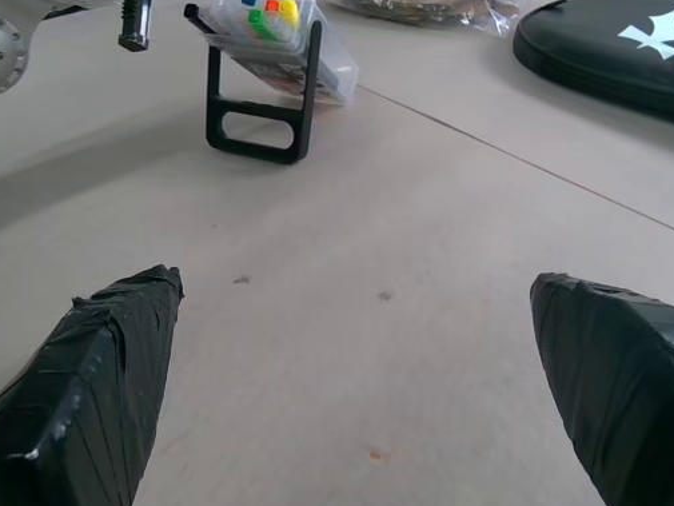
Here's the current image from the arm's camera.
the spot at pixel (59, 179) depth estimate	32.4 centimeters
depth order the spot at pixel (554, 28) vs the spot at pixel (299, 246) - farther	The spot at pixel (554, 28)
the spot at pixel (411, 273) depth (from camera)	25.3 centimeters
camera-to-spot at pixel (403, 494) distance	17.8 centimeters
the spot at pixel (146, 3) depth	24.5 centimeters
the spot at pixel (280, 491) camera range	17.9 centimeters
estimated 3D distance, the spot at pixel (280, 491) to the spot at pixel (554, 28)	41.9 centimeters
